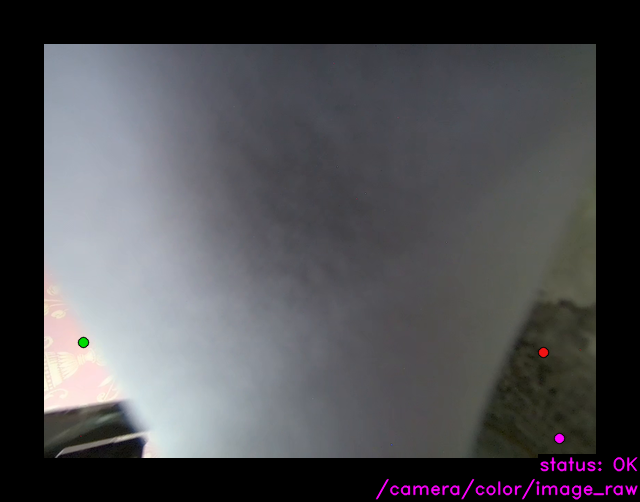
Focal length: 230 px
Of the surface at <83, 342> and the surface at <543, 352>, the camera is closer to the surface at <543, 352>.
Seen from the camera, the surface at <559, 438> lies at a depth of 4.7 cm.
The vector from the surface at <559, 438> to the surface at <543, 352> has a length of 1.8 cm.
